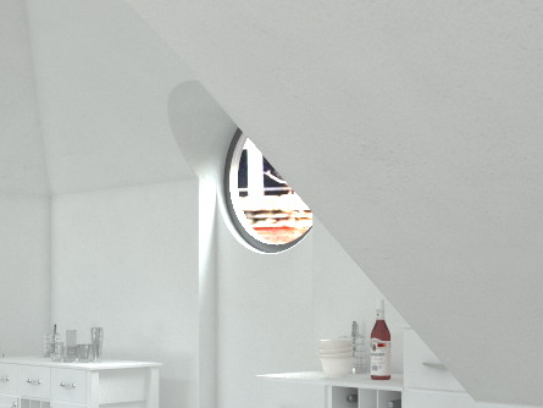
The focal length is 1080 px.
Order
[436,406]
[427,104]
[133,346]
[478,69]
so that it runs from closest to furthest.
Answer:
[478,69] → [427,104] → [436,406] → [133,346]

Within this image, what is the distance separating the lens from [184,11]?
8.54 ft

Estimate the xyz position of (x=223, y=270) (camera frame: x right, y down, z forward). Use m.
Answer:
(-0.25, 0.35, 5.74)

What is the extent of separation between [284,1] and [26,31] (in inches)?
131

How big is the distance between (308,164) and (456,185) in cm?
42

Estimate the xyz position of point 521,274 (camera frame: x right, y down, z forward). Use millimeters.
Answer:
(656, 186, 2892)

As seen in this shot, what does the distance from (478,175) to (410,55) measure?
1.30 ft

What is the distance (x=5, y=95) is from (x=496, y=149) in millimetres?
3831

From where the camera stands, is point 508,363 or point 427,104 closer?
point 427,104

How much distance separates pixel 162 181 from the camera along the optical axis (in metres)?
5.91

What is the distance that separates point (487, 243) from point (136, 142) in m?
3.21

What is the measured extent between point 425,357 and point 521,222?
1.39 meters

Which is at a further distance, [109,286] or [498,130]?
[109,286]

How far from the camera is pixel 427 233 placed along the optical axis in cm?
293

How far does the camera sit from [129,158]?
5.90 meters

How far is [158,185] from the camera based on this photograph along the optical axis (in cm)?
595

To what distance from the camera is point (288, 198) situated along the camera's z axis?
1683 inches

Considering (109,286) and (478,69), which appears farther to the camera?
(109,286)

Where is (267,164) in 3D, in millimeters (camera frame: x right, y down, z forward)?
(-163, -1552, 43034)

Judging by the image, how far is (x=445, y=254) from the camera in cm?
297

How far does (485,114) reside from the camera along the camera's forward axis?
8.02 ft

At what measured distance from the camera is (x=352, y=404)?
4.41 metres

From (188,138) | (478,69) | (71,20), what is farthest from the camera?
(188,138)
